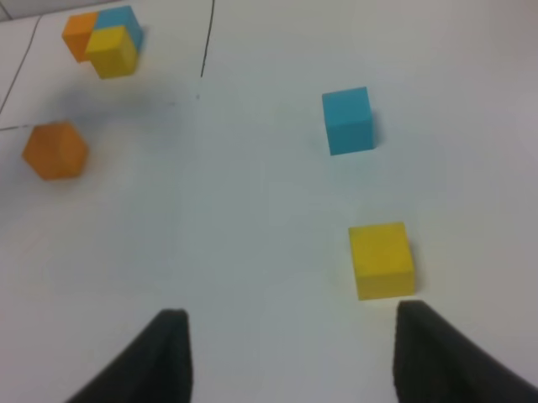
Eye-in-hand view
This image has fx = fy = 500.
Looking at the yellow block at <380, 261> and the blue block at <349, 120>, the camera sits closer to the yellow block.
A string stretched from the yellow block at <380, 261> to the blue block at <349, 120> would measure 13.5 centimetres.
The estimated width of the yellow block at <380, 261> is 4.1 centimetres.
